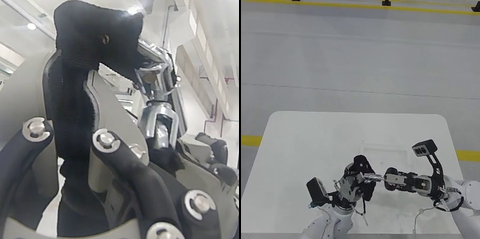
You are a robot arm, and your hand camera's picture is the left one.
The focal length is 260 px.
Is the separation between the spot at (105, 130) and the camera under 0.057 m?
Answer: No
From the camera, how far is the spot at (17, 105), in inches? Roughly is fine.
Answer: ~4 in
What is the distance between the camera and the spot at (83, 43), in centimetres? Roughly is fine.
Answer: ~11 cm
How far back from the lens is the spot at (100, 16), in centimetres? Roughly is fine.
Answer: ~11 cm
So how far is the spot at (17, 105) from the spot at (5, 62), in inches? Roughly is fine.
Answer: ~279 in
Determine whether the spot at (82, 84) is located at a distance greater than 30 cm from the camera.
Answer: No
